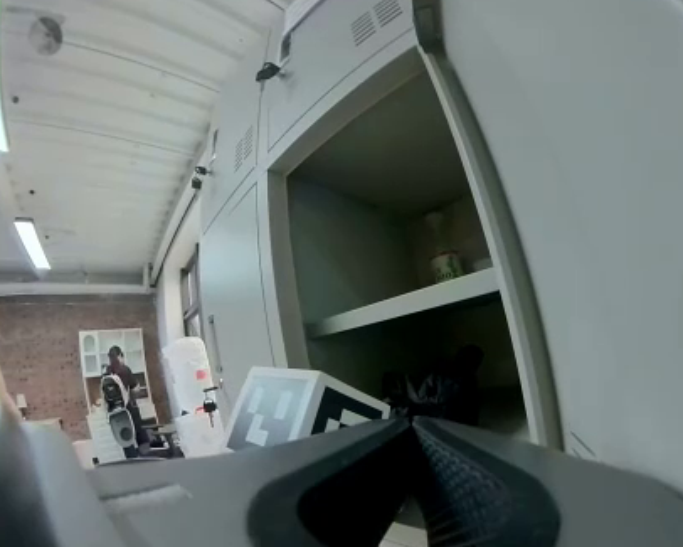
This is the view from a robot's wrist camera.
<question>Is point 594,295 more than 10 centimetres from where the picture was taken?
(A) No (B) Yes</question>
<answer>A</answer>
<question>From the camera's point of view, which is nearer: point 195,391 or point 539,352?
(A) point 539,352 (B) point 195,391</question>
<answer>A</answer>
<question>How far is point 286,357 from me, looking through this camera?
(A) 28.8 centimetres (B) 52.8 centimetres</question>
<answer>A</answer>
<question>Depth of point 244,152 from the viewer?
(A) 11.9 centimetres (B) 79.5 centimetres (C) 42.2 centimetres (D) 22.4 centimetres</question>
<answer>C</answer>
<question>Give me the direct distance from point 539,352 to point 244,152.
(A) 18.3 centimetres (B) 48.6 centimetres (C) 29.8 centimetres</question>
<answer>B</answer>
<question>How far into the scene is point 187,323, counting from the camera?
(A) 372.3 centimetres (B) 97.0 centimetres (C) 190.1 centimetres (D) 729.1 centimetres</question>
<answer>A</answer>
